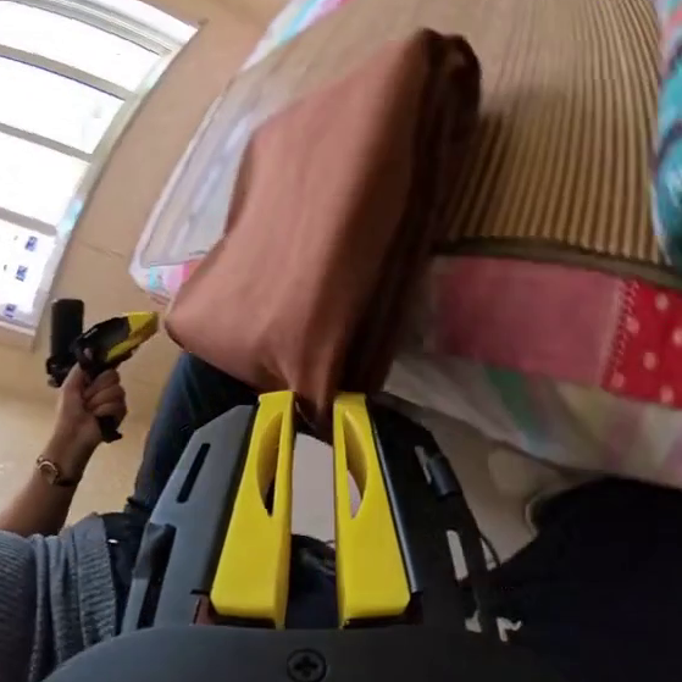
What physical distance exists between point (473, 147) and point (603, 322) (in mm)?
165

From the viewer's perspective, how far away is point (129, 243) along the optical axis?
4.532ft

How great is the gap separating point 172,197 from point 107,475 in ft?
3.18

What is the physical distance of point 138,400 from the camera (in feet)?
4.88

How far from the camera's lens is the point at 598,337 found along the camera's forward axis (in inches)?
6.26

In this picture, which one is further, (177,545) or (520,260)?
(520,260)

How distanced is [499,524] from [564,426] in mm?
548

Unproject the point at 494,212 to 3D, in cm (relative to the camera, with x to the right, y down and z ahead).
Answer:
(10.3, -8.8, 21.5)

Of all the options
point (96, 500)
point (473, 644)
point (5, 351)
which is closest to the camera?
point (473, 644)

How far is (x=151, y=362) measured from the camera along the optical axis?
4.928 ft

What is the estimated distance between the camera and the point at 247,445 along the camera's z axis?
0.09 m

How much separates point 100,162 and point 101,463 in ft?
4.50

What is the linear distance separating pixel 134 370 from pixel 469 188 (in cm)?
165.3

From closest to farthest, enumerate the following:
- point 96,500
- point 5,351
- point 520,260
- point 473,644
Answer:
point 473,644, point 520,260, point 96,500, point 5,351

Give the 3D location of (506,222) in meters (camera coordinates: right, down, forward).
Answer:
(0.107, -0.079, 0.206)

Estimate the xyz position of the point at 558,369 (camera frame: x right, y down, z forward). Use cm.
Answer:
(12.5, 1.1, 17.7)

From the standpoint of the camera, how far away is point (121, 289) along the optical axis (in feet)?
4.55

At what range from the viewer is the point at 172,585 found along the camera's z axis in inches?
1.98

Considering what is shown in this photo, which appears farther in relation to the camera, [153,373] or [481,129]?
[153,373]

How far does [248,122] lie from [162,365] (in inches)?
48.49

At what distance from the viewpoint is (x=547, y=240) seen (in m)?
0.18

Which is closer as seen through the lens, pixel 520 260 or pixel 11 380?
pixel 520 260

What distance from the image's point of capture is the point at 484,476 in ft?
2.22
